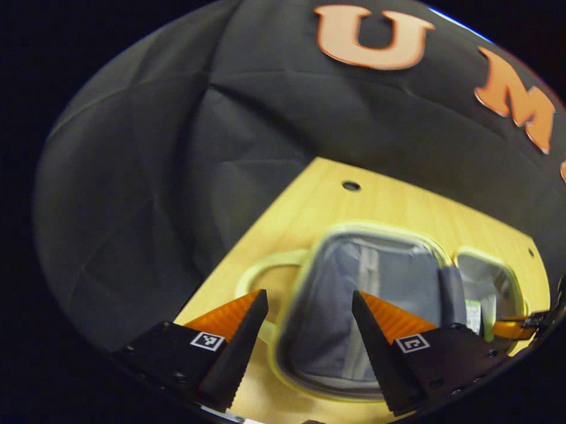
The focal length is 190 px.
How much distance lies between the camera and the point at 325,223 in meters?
0.410

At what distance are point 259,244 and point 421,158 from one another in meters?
0.550

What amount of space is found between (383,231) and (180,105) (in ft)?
2.365

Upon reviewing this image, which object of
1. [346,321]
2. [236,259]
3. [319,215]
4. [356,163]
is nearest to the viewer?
[346,321]

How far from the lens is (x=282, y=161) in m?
0.703

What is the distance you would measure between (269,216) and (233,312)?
31.1cm

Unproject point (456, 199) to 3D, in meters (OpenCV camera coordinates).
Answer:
(0.631, -0.057, 0.475)

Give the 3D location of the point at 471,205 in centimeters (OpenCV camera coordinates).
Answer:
(70.7, -3.6, 44.4)

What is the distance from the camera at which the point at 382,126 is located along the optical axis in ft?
1.483

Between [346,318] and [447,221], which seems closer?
[346,318]

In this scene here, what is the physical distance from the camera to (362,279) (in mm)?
254

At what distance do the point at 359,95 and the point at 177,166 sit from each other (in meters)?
0.677

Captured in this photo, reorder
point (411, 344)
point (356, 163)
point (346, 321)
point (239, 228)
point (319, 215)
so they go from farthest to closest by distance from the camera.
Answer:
point (239, 228) > point (356, 163) > point (319, 215) > point (346, 321) > point (411, 344)

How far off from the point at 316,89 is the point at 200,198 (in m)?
0.651

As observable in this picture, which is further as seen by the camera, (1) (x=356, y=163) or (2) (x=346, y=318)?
(1) (x=356, y=163)

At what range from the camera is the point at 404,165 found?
0.509 metres

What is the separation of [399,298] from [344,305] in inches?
3.78

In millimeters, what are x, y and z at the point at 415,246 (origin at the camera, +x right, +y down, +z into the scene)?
(251, 76, 290)

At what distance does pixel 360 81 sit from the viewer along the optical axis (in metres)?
0.375

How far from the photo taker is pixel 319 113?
516 millimetres

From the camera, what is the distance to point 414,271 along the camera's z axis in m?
0.255

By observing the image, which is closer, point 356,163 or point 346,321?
point 346,321

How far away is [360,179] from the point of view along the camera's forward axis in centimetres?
59.5
